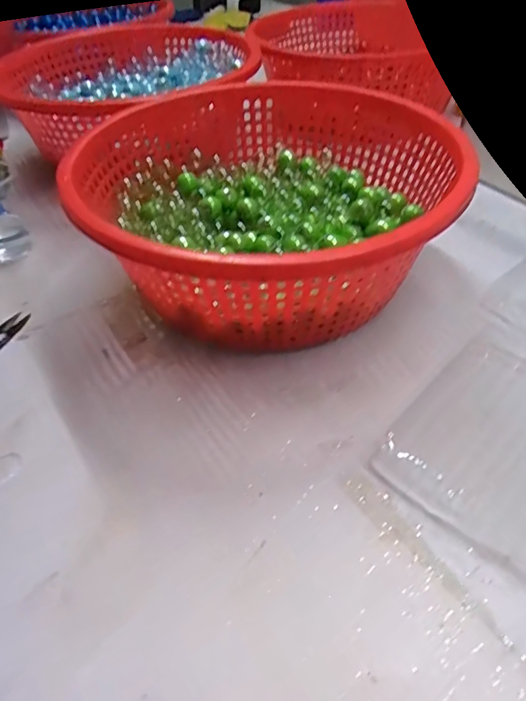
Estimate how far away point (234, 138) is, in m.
0.455
